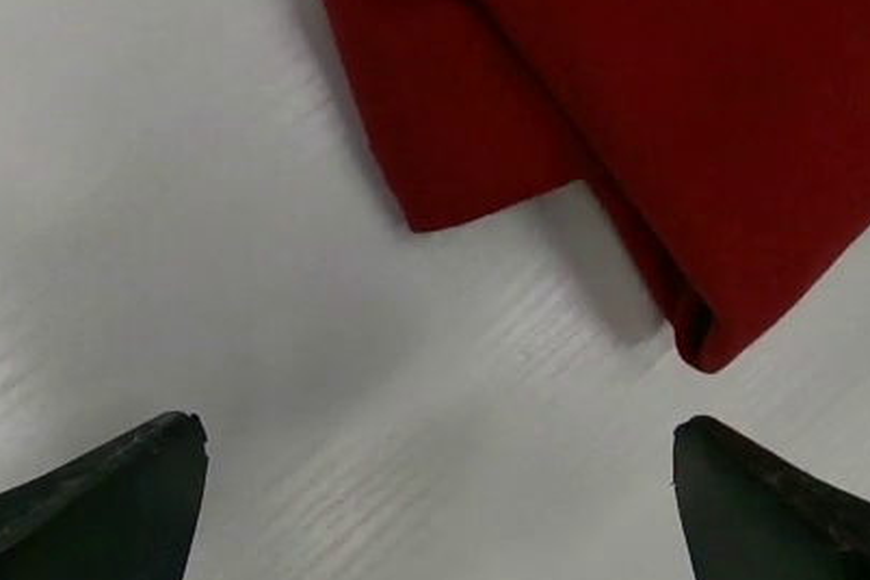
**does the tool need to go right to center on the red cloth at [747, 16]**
yep

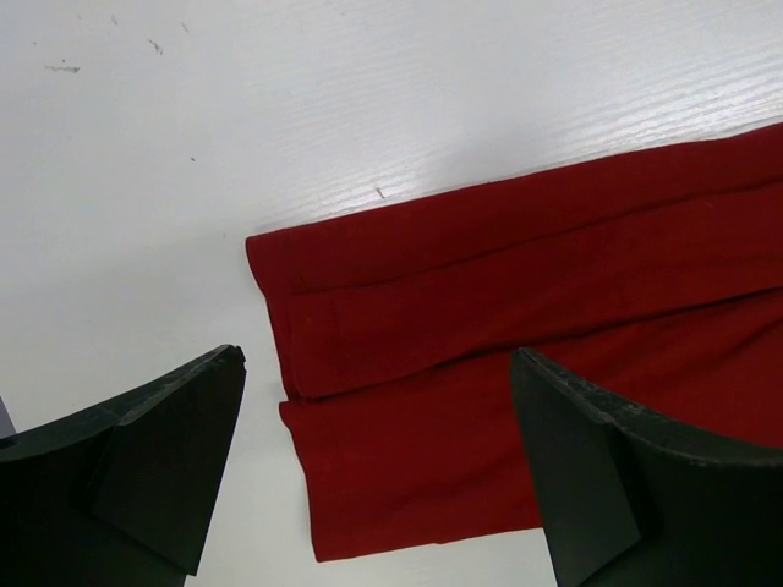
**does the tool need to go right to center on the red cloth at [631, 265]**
yep

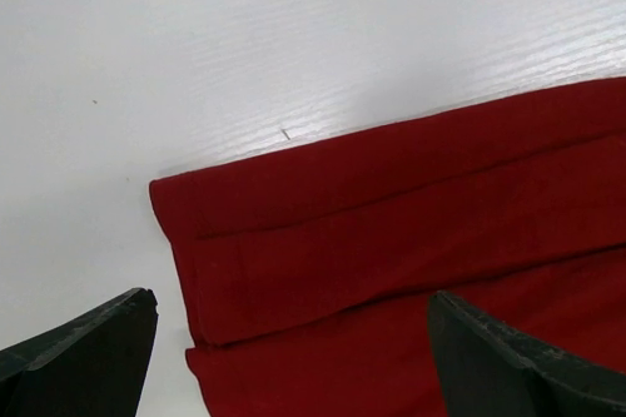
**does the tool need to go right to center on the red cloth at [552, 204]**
yep

